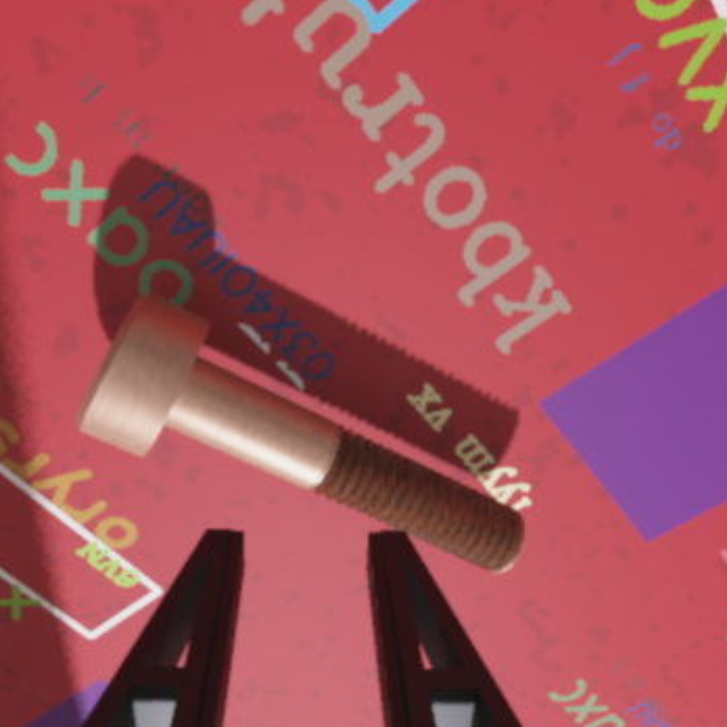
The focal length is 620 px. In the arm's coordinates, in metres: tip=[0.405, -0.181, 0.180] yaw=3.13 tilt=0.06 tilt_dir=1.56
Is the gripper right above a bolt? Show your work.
Bolt: pixel (280, 437)
Going straight down, the gripper lands at: (308, 308)
Error right in the image ≈ -0.007 m
Error up in the image ≈ -0.023 m
Image right, in the arm's axes = (cos(yaw), sin(yaw)) = (cos(3.13), sin(3.13)) = (-1.000, 0.012)
Image up, in the arm's axes = (-sin(yaw), cos(yaw)) = (-0.012, -1.000)
Move = error right × image right + error up × image up = -0.007 × (-1.000, 0.012) + (-0.023) × (-0.012, -1.000) = (0.007, 0.023) m
Target = tip + move = (0.405, -0.181) + (0.007, 0.023) = (0.412, -0.158) m
Length of the move = √(0.007² + 0.023²) = 0.024 m
Lined up (within 0.02 m)? 0.024 ≥ 0.02, so no
